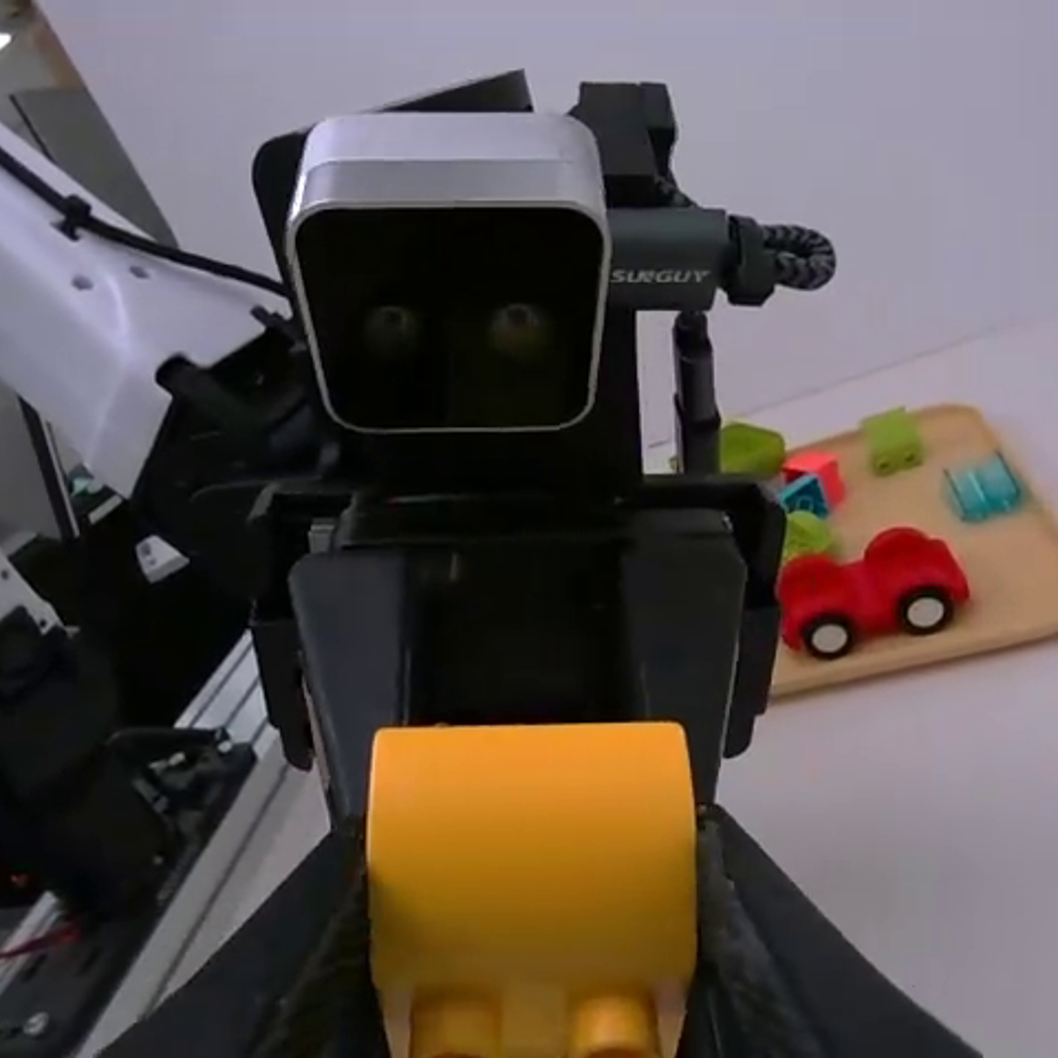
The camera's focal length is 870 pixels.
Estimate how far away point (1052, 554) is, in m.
0.45
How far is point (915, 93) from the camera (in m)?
0.64
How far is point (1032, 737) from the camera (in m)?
0.36
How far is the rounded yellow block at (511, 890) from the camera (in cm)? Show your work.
Physical size ≈ 3.0 cm
Endpoints: (371, 890), (695, 890)
Apparent size = 695 - 371 = 324 px
Distance from the camera = focal length × physical size / apparent size = 870 × 3.0 / 324 = 8.1 cm
